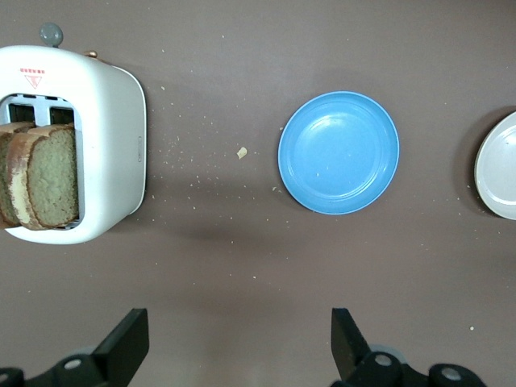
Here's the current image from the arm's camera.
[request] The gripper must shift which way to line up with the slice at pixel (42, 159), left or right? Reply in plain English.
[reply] With respect to the fingers, the slice at pixel (42, 159) is located on the left.
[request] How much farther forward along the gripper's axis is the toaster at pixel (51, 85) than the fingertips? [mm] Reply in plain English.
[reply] Looking down the gripper's axis, the fingertips are behind the toaster at pixel (51, 85) by 177 millimetres.
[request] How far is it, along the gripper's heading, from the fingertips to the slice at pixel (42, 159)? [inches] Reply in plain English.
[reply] Measured along the approach axis, the fingertips are short of the slice at pixel (42, 159) by 5.8 inches.
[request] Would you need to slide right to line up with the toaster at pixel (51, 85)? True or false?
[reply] False.
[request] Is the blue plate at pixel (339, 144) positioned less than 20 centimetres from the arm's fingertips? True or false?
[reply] False.
